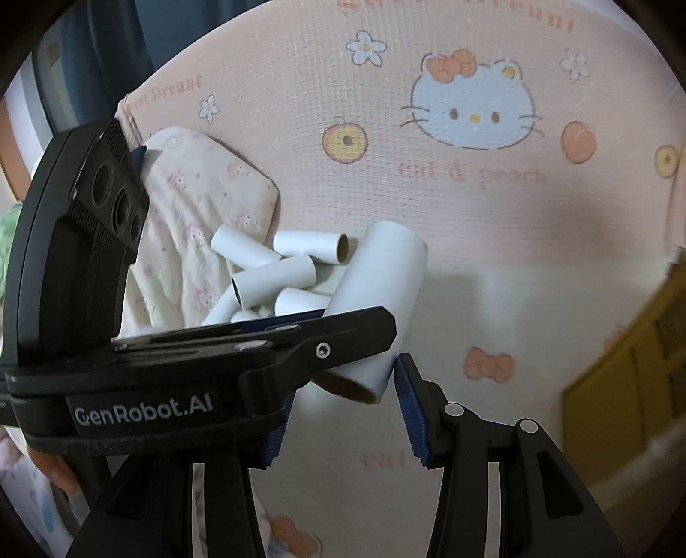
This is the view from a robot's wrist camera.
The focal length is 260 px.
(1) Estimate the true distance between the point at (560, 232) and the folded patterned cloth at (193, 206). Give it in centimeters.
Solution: 54.5 cm
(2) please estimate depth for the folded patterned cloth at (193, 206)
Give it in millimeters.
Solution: 340 mm
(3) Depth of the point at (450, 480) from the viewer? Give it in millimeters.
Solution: 49 mm
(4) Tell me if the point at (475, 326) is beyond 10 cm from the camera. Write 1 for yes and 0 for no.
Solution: 1
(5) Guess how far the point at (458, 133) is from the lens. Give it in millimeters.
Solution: 279 mm
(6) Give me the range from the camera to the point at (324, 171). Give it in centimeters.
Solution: 36.5 cm
